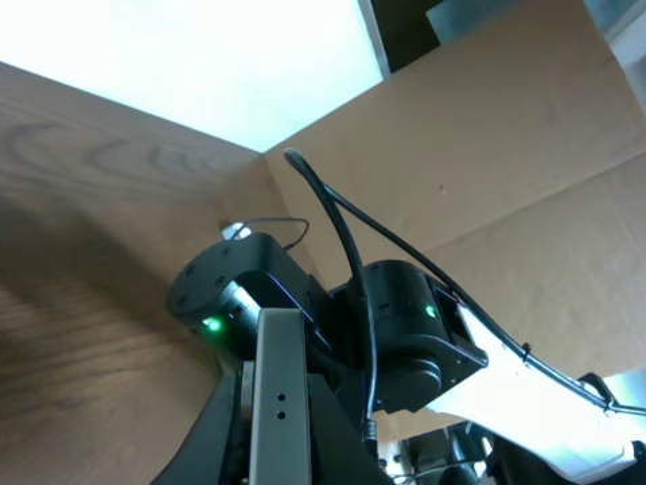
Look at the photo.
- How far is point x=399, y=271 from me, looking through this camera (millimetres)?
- 285mm
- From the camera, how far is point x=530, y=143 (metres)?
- 0.967m
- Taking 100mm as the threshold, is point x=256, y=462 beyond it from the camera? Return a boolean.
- False
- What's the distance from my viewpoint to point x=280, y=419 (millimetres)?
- 74mm
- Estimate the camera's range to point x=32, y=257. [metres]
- 0.360m
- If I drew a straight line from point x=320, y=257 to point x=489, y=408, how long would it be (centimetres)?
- 84.4cm
